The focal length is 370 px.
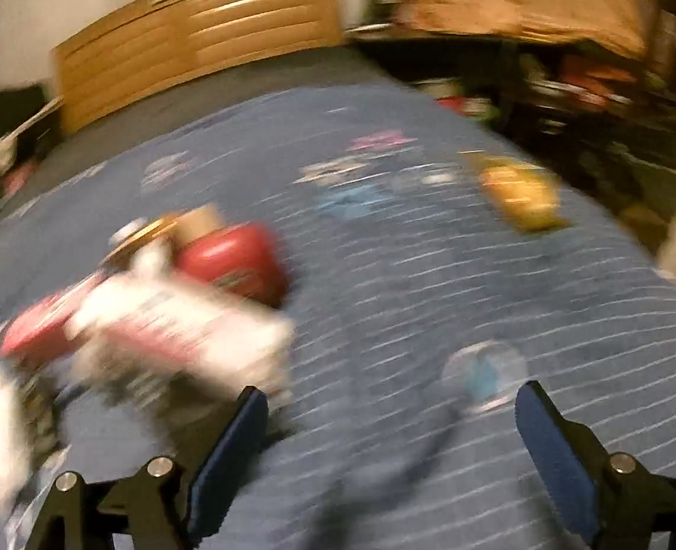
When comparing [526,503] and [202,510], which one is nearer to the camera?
[202,510]

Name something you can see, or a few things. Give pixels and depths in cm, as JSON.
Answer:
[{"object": "blue quilt", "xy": [389, 291], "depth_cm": 25.3}, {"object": "red rounded packet", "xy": [237, 260], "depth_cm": 24.1}]

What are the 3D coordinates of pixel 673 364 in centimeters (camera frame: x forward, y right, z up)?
(15.6, 21.4, -5.5)

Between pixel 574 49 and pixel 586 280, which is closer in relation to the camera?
pixel 586 280

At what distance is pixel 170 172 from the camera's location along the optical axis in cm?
57.9

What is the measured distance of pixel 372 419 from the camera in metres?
0.18

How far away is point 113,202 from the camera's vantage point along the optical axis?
21.49 inches

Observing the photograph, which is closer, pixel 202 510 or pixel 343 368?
pixel 202 510

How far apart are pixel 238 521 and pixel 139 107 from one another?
1.66 metres

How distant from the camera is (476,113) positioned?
44.98 inches

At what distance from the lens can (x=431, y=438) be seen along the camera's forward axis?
16.6 cm

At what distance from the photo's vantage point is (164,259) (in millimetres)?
306

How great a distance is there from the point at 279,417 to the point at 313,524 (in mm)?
69

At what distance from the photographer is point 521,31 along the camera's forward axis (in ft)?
3.28

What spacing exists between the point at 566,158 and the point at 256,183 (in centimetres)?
124.9

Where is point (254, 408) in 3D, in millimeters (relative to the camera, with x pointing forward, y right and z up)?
(99, -25, -38)

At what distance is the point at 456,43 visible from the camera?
1.07 meters

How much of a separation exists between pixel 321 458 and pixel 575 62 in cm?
150.7
